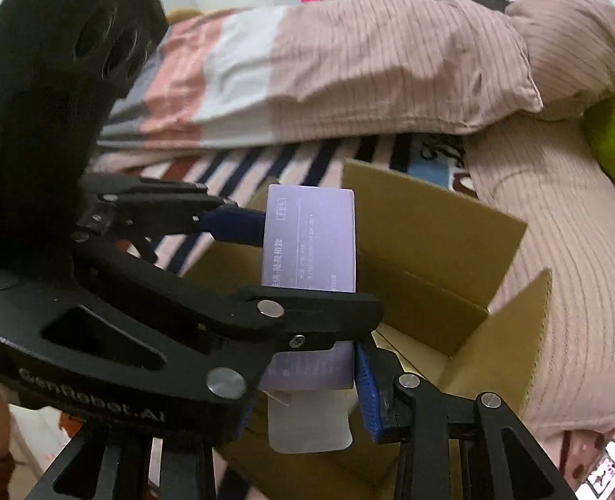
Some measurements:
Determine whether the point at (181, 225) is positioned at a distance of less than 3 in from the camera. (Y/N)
N.
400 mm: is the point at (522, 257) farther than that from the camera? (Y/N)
N.
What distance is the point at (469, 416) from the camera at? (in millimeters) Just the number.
65
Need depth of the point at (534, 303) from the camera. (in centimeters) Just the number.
10.7
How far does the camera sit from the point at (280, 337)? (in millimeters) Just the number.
70
